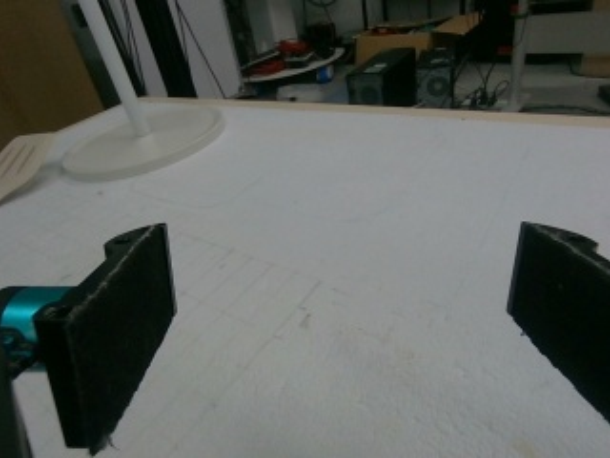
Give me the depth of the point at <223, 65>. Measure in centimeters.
It's about 257 centimeters away.
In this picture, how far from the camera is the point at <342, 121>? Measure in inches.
About 19 inches.
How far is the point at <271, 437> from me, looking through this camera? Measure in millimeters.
I'd say 178 millimeters.
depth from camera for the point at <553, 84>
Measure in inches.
About 82 inches from the camera.
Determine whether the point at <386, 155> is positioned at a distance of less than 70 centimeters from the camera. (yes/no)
Yes.
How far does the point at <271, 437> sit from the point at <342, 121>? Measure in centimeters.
37 centimeters
